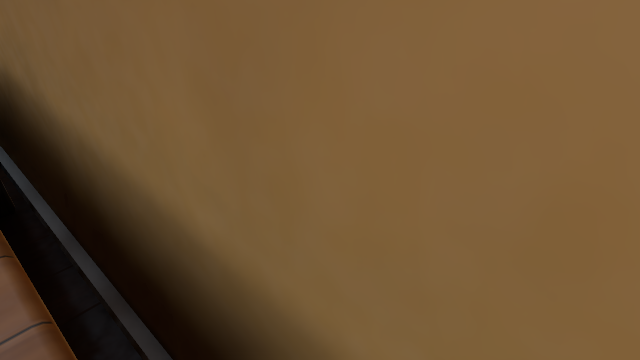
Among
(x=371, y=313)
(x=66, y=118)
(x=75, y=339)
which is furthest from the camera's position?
(x=75, y=339)

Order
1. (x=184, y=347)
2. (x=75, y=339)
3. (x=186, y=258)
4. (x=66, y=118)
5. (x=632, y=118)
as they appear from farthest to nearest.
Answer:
(x=75, y=339)
(x=184, y=347)
(x=66, y=118)
(x=186, y=258)
(x=632, y=118)

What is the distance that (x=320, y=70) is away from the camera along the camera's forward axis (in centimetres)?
26.6

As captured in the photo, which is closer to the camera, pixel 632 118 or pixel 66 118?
pixel 632 118

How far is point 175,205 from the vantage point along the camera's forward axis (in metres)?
0.571

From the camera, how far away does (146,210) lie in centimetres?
68.3

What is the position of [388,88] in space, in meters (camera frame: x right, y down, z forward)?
(0.044, -0.059, 0.234)

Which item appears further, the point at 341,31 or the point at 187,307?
the point at 187,307

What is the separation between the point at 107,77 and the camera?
0.555 metres

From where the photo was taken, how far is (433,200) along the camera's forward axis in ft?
0.801

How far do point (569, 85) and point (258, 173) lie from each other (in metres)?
0.277

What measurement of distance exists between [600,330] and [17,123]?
171.8 cm

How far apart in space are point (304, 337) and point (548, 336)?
293 mm

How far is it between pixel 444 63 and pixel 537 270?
5.26 inches

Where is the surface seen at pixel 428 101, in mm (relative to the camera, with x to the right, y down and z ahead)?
(66, -48, 219)

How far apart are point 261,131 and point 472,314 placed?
0.234 m

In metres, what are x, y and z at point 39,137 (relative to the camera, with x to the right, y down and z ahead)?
(-0.883, -0.134, 1.136)

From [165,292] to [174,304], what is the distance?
3.7 cm

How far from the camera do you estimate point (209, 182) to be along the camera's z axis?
46.0cm

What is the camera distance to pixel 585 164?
0.177 meters

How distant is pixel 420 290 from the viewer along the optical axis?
0.285 m

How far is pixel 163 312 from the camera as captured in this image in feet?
3.014

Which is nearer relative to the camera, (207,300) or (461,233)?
(461,233)
